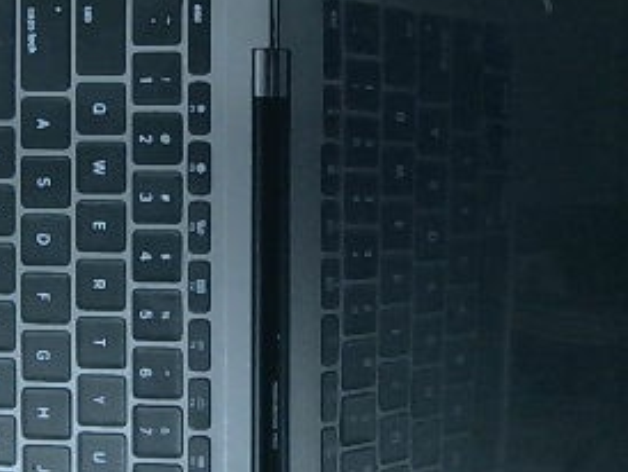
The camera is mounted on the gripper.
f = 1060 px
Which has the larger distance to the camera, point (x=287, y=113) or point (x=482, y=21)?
point (x=287, y=113)
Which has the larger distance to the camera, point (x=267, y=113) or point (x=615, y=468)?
point (x=267, y=113)
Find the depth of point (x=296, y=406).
around 340 mm
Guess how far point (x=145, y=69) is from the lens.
around 338 mm
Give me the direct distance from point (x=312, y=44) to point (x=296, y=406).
around 116 mm
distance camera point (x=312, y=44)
around 300 mm
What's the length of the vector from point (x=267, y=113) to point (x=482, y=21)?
around 151 mm
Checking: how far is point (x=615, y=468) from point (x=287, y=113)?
around 200 mm
